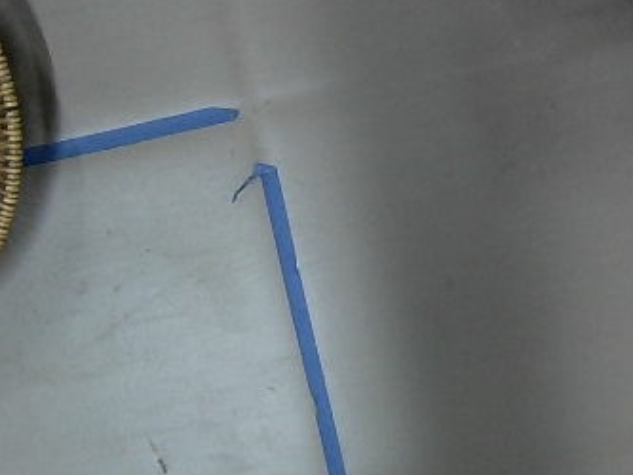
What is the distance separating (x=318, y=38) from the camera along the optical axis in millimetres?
481

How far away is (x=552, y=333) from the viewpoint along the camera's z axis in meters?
0.496

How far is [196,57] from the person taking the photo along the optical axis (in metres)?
0.484

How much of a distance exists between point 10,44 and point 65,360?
176mm

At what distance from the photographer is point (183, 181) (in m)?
0.492

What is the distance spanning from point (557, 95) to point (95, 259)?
0.270 m

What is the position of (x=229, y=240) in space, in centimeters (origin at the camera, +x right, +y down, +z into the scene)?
(-4.9, 0.2, 49.6)

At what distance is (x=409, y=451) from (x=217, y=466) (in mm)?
113

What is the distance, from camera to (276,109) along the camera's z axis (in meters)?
0.486

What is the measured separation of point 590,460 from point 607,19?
0.248 metres

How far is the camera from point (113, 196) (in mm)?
495

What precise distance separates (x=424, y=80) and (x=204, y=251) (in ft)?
0.504

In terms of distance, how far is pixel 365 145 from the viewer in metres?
0.487

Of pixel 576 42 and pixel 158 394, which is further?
pixel 158 394

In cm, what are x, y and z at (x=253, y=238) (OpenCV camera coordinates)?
(-3.5, 0.1, 49.5)

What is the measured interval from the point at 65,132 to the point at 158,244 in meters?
0.079

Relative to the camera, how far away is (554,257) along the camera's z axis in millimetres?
491

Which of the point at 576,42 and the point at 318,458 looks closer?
the point at 576,42

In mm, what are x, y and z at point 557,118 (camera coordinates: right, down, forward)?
(131, -64, 482)

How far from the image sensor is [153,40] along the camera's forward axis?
484 millimetres
